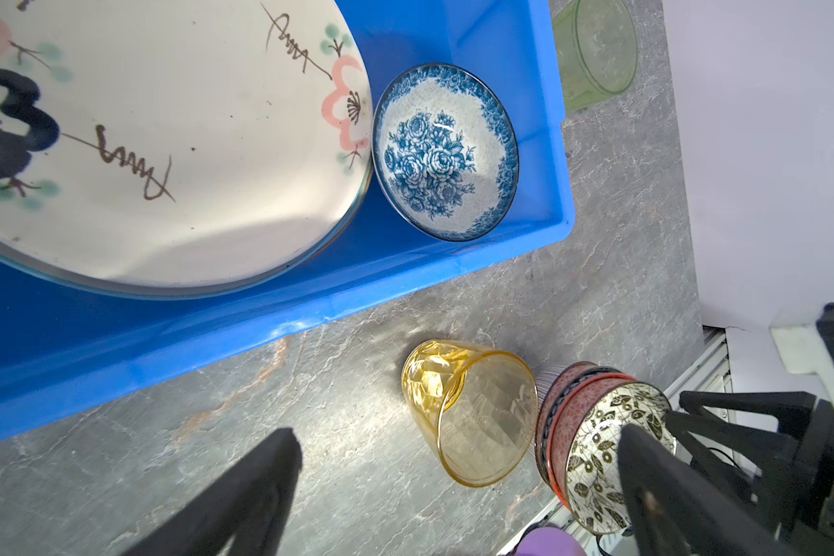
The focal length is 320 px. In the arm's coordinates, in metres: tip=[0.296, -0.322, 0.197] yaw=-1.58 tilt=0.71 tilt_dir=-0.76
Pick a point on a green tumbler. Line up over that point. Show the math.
Green tumbler: at (594, 27)
Going straight down, the gripper lands at: (329, 341)
Offset right in the image ≈ 0.184 m
Offset up in the image ≈ 0.233 m
Image right, in the arm's axes = (cos(yaw), sin(yaw)) = (cos(-1.58), sin(-1.58)) = (-0.009, -1.000)
Image up, in the arm's axes = (-sin(yaw), cos(yaw)) = (1.000, -0.009)
Move = offset right × image right + offset up × image up = 0.184 × (-0.009, -1.000) + 0.233 × (1.000, -0.009) = (0.231, -0.186) m
Goal = tip + move = (0.296, -0.322) + (0.231, -0.186) = (0.527, -0.508) m
Distance to move = √(0.231² + (-0.186)²) = 0.297 m
Lined up to begin with (within 0.02 m)? 0.297 ≥ 0.02, so no
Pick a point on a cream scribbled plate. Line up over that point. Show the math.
Cream scribbled plate: at (179, 103)
Going straight down, the gripper lands at: (329, 341)
Offset right in the image ≈ -0.086 m
Offset up in the image ≈ 0.136 m
Image right, in the arm's axes = (cos(yaw), sin(yaw)) = (cos(-1.58), sin(-1.58)) = (-0.009, -1.000)
Image up, in the arm's axes = (-sin(yaw), cos(yaw)) = (1.000, -0.009)
Move = offset right × image right + offset up × image up = -0.086 × (-0.009, -1.000) + 0.136 × (1.000, -0.009) = (0.137, 0.085) m
Goal = tip + move = (0.296, -0.322) + (0.137, 0.085) = (0.433, -0.237) m
Distance to move = √(0.137² + 0.085²) = 0.161 m
Lined up to begin with (within 0.02 m)? 0.161 ≥ 0.02, so no
